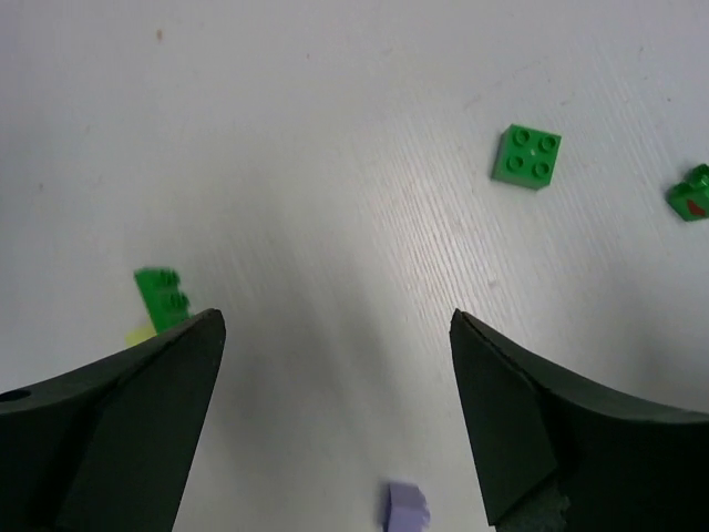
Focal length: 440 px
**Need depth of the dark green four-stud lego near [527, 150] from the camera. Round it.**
Approx. 0.26 metres

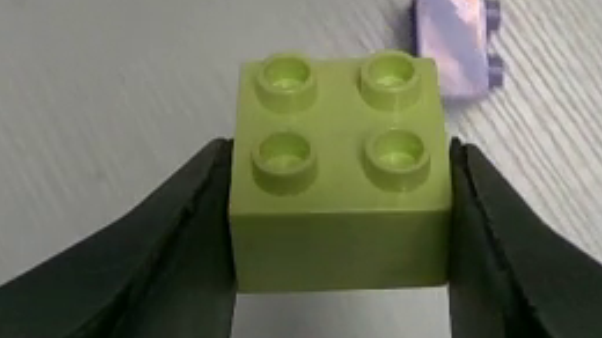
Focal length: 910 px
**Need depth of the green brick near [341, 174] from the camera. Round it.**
Approx. 0.13 metres

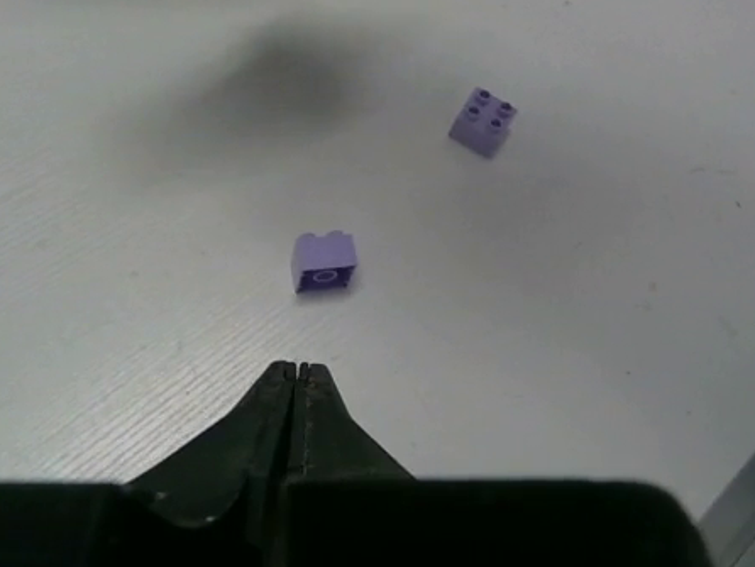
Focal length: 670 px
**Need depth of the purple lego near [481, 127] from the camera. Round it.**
Approx. 0.42 metres

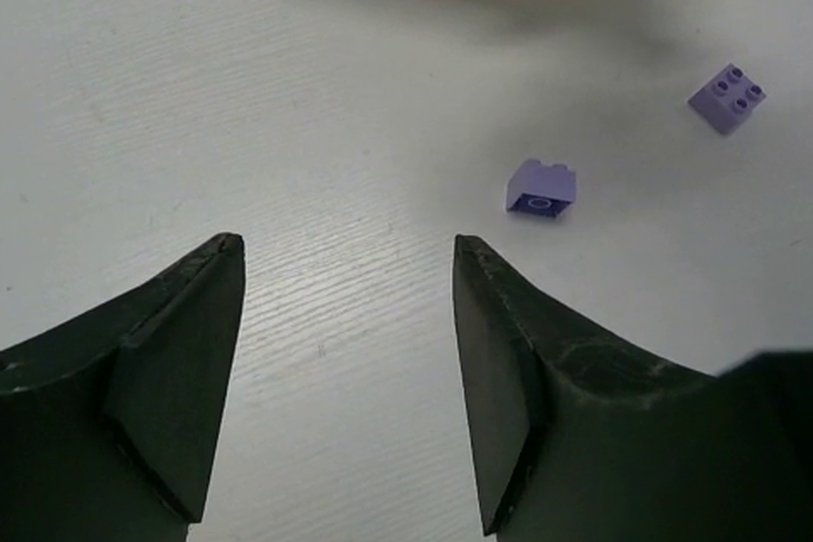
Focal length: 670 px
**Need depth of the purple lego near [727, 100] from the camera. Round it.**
Approx. 0.43 metres

